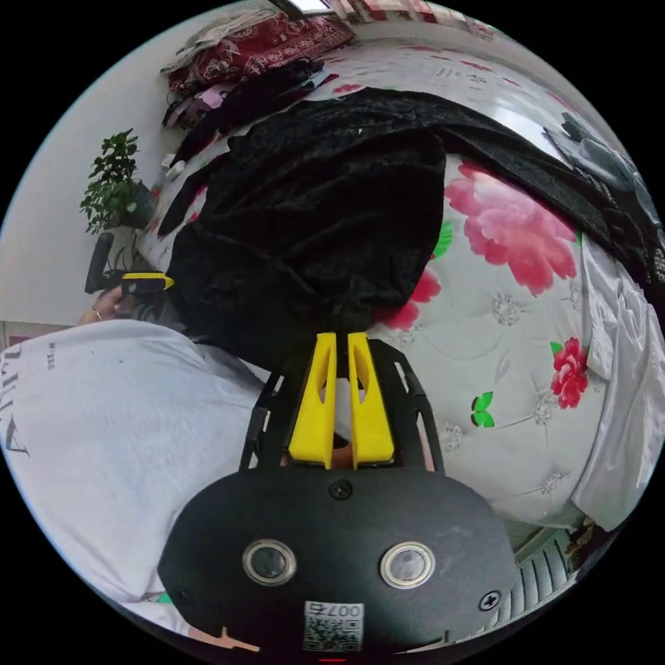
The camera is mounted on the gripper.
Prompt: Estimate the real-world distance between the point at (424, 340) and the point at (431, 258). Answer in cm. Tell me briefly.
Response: The distance from the point at (424, 340) to the point at (431, 258) is 11.4 centimetres.

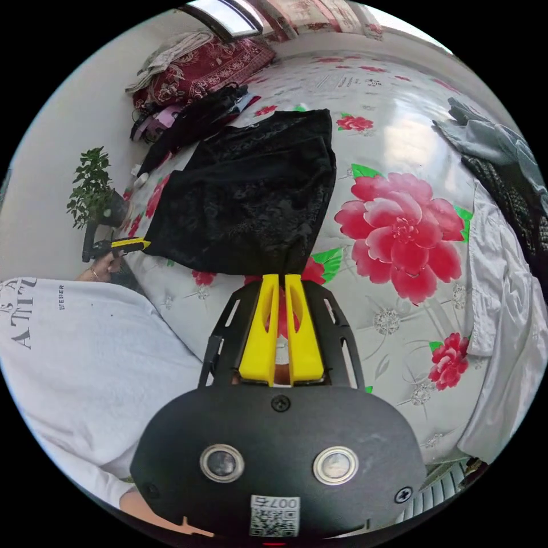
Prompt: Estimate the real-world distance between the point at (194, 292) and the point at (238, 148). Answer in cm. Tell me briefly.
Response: The distance from the point at (194, 292) to the point at (238, 148) is 49.3 centimetres.

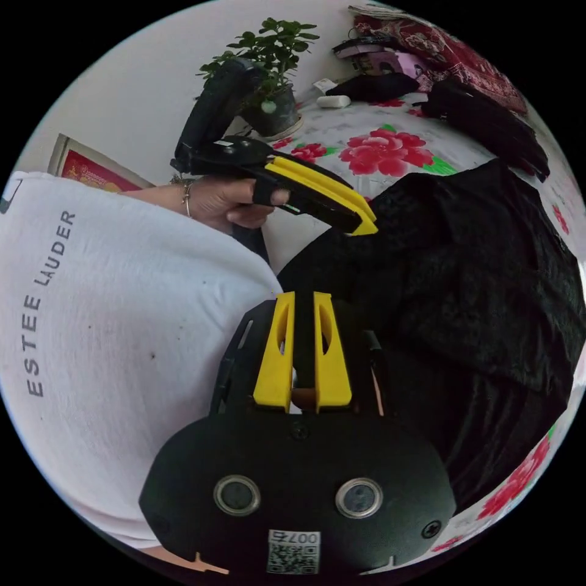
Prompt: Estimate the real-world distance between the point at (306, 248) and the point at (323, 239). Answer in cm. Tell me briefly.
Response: The distance from the point at (306, 248) to the point at (323, 239) is 3.8 centimetres.

